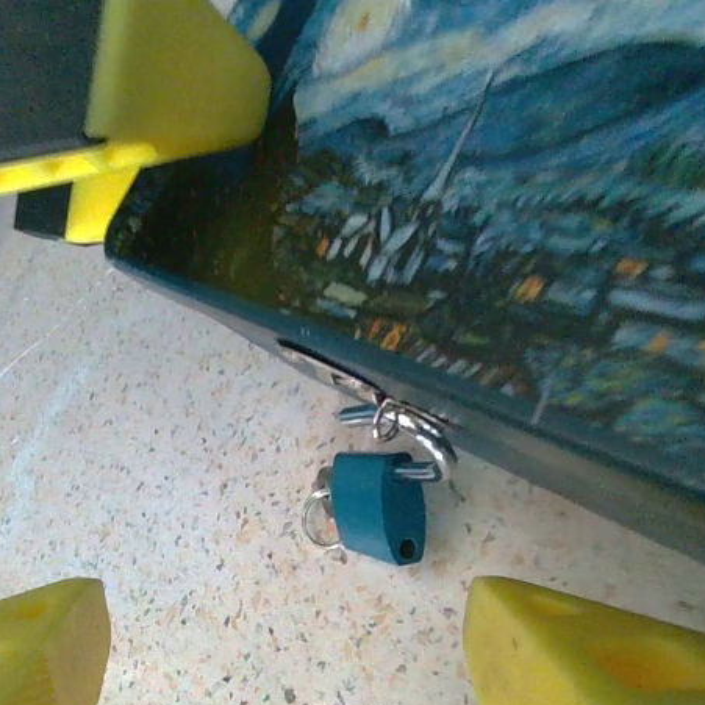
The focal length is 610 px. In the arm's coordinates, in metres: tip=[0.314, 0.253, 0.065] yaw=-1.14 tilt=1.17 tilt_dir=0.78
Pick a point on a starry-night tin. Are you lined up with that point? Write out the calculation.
Starry-night tin: pixel (586, 203)
Spot straight below the gripper: (456, 656)
Gap right in the image ≈ 0.059 m
Gap up in the image ≈ 0.028 m
Image right, in the arm's axes = (cos(yaw), sin(yaw)) = (cos(-1.14), sin(-1.14)) = (0.418, -0.909)
Image up, in the arm's axes = (-sin(yaw), cos(yaw)) = (0.909, 0.418)
Move = gap right × image right + gap up × image up = 0.059 × (0.418, -0.909) + 0.028 × (0.909, 0.418) = (0.050, -0.042) m
Goal = tip + move = (0.314, 0.253) + (0.050, -0.042) = (0.364, 0.211) m
Distance to move = √(0.050² + (-0.042)²) = 0.065 m
Lined up (within 0.02 m)? 0.065 ≥ 0.02, so no
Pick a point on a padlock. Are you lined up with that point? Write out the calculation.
Padlock: pixel (380, 508)
Spot straight below the gripper: (456, 656)
Gap right in the image ≈ -0.001 m
Gap up in the image ≈ 0.027 m
Image right, in the arm's axes = (cos(yaw), sin(yaw)) = (cos(-1.14), sin(-1.14)) = (0.418, -0.909)
Image up, in the arm's axes = (-sin(yaw), cos(yaw)) = (0.909, 0.418)
Move = gap right × image right + gap up × image up = -0.001 × (0.418, -0.909) + 0.027 × (0.909, 0.418) = (0.024, 0.012) m
Goal = tip + move = (0.314, 0.253) + (0.024, 0.012) = (0.338, 0.265) m
Distance to move = √(0.024² + 0.012²) = 0.027 m
Lined up (within 0.02 m)? 0.027 ≥ 0.02, so no
